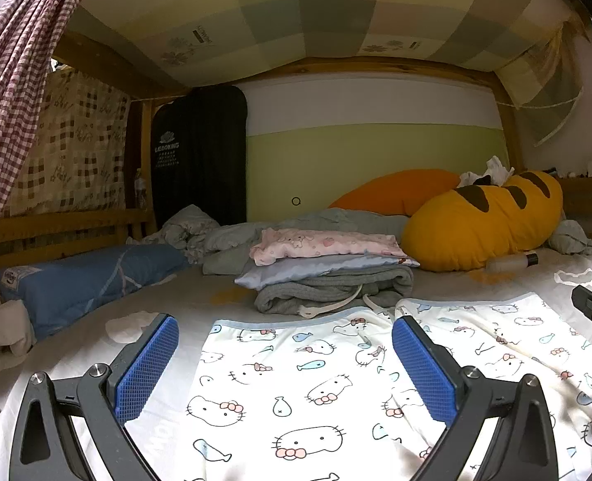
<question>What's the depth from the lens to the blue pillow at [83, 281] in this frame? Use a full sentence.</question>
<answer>The camera is separated from the blue pillow at [83, 281] by 41.6 centimeters.</answer>
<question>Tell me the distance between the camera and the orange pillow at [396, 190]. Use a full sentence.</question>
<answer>The orange pillow at [396, 190] is at a depth of 93.7 centimeters.</answer>
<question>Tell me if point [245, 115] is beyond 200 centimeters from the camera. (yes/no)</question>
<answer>no</answer>
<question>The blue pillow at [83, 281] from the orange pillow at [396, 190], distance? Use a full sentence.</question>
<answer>The Euclidean distance from the blue pillow at [83, 281] to the orange pillow at [396, 190] measures 106.2 centimeters.</answer>
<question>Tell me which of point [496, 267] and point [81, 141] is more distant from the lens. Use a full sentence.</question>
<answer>Of point [496, 267] and point [81, 141], the one sitting further away is point [81, 141].</answer>
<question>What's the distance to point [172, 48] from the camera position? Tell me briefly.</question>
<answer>Point [172, 48] has a depth from the camera of 62.7 centimeters.</answer>
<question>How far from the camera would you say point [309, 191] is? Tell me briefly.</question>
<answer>The distance between the lens and point [309, 191] is 112.8 centimeters.</answer>
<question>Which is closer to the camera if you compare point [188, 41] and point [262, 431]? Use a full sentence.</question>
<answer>Between point [188, 41] and point [262, 431], the lens is nearest to point [262, 431].</answer>
